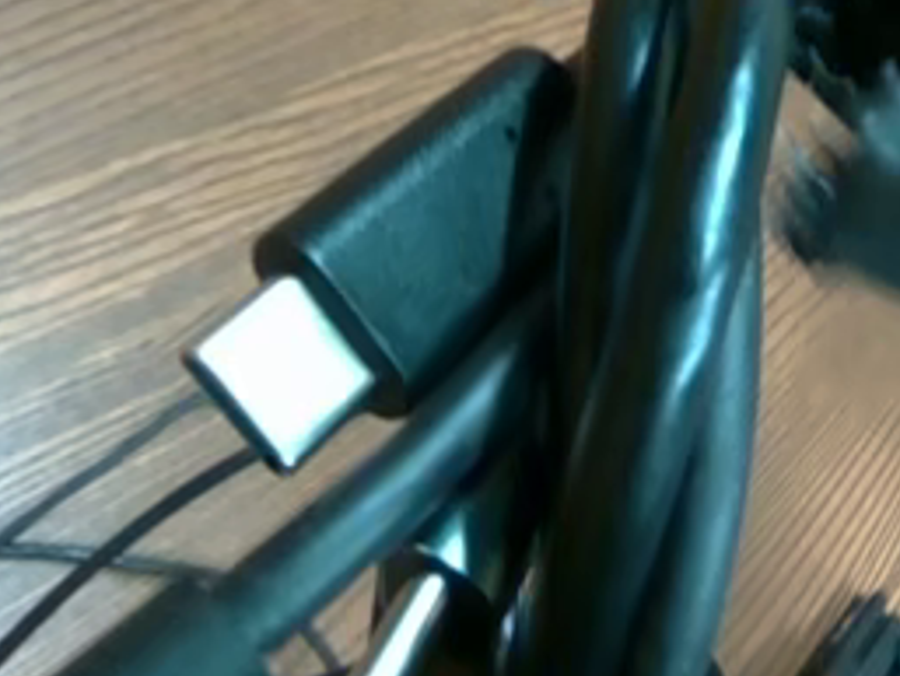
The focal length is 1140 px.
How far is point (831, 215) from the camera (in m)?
0.11
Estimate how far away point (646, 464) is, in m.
0.07
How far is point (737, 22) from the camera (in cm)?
7.9
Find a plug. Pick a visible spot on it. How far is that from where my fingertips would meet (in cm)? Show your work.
Where the fingertips would meet: pixel (563, 593), depth ≈ 9.5 cm
Plug: pixel (411, 246), depth ≈ 8.9 cm
Ahead = object depth - fingertip depth = 8.9 - 9.5 = -0.6 cm
Right of the fingertips ≈ -1.2 cm
Down from the fingertips ≈ -2.9 cm
Straight-line distance = √(ahead² + right² + down²) = √((-0.6)² + (-1.2)² + (-2.9)²) = 3.2 cm
